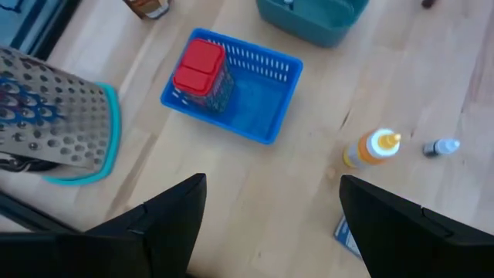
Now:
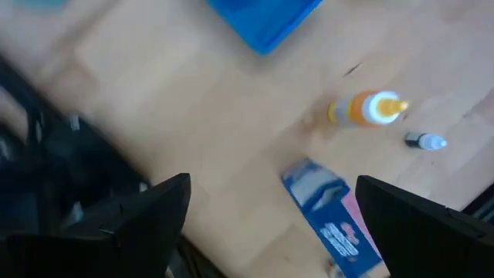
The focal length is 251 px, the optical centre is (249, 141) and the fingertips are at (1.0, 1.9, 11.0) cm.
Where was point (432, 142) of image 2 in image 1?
[447, 146]
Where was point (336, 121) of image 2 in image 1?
[354, 165]
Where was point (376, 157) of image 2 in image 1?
[408, 180]
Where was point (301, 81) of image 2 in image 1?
[309, 146]
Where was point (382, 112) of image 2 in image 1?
[385, 147]
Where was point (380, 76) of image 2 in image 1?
[371, 113]
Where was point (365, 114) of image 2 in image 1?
[373, 154]
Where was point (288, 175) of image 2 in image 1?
[338, 230]
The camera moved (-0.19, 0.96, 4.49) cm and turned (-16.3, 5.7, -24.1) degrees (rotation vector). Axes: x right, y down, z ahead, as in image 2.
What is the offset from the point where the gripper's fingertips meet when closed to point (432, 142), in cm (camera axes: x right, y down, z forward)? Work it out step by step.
In image 1: (447, 146)
Lens distortion: small
Without the rotation = (447, 146) rotated by (16.3, -5.7, 24.1) degrees = (405, 148)
Disparity in x = 405 - 432 = -27 px
Pixels from centre = 405 - 249 = 156 px
Depth = (focal length * move right - pixels from centre * move ahead) / disparity = (251 * (-0.19) - 156 * 4.49) / (-27) = (-47.69 - 700.44) / (-27) = -748.13 / (-27) = 27.7 cm
Right of the camera ~ 20.5 cm
Down from the camera ~ 0.1 cm
Offset = (right, down, depth) - fingertips = (20.5, 0.1, 27.7) - (1.0, 1.9, 11.0) = (19.5, -1.8, 16.7) cm
Between the fingers? no
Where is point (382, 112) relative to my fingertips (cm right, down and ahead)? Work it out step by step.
In image 1: (385, 147)
Lens distortion: small
Without the rotation = (385, 147) rotated by (16.3, -5.7, 24.1) degrees = (356, 126)
Disparity in x = 356 - 382 = -26 px
Pixels from centre = 356 - 249 = 107 px
Depth = (focal length * move right - pixels from centre * move ahead) / disparity = (251 * (-0.19) - 107 * 4.49) / (-26) = (-47.69 - 480.43) / (-26) = -528.12 / (-26) = 20.3 cm
Right of the camera ~ 10.9 cm
Down from the camera ~ -2.4 cm
Offset = (right, down, depth) - fingertips = (10.9, -2.4, 20.3) - (1.0, 1.9, 11.0) = (9.9, -4.3, 9.3) cm
Between the fingers? no
